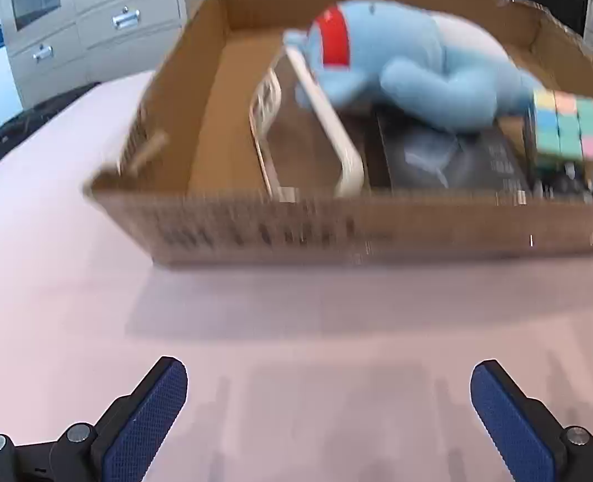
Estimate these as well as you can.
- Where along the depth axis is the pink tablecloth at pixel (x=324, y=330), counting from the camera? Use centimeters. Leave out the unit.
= 19.1
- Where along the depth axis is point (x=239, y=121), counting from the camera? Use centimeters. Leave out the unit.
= 29.3
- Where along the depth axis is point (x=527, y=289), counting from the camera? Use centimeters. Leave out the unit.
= 19.3
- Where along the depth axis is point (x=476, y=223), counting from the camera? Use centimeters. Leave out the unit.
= 16.7
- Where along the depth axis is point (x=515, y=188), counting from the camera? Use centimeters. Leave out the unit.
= 18.9
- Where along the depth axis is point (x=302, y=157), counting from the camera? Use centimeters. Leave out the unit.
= 26.3
